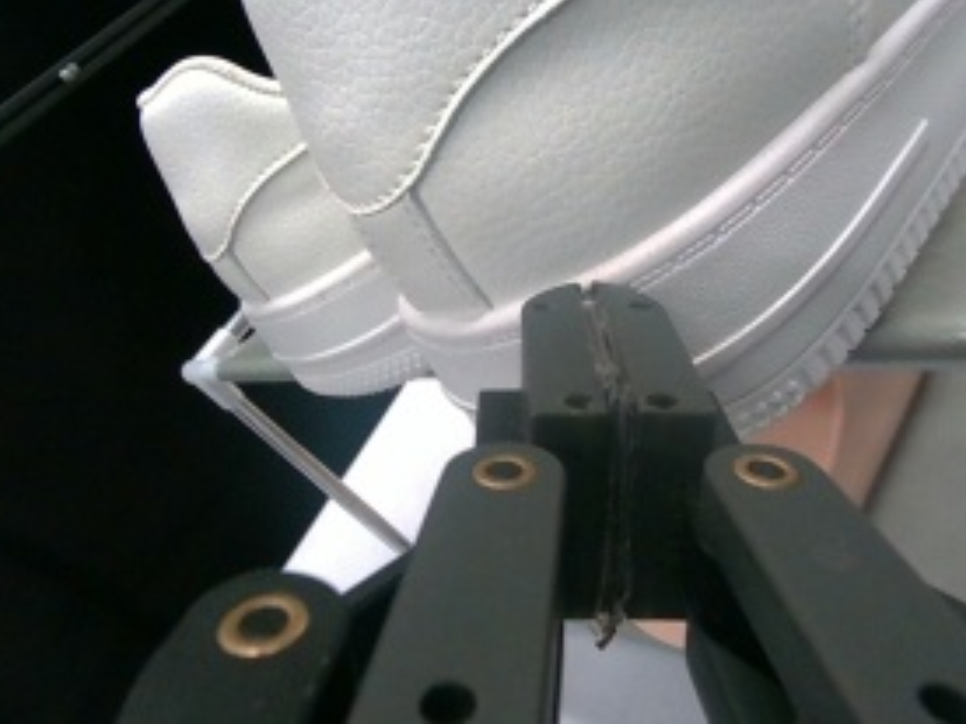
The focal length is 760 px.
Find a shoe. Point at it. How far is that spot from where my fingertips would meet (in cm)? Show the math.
Where the fingertips would meet: pixel (580, 348), depth: about 11.2 cm
Shoe: pixel (278, 243), depth: about 18.8 cm
Ahead = object depth - fingertip depth = 18.8 - 11.2 = 7.6 cm
Right of the fingertips: about -6.9 cm
Down from the fingertips: about -2.2 cm
Total distance = sqrt(ahead^2 + right^2 + down^2) = sqrt(7.6^2 + (-6.9)^2 + (-2.2)^2) = 10.5 cm
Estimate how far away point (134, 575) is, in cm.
115.5
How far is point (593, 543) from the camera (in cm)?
8.1
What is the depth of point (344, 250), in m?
0.184
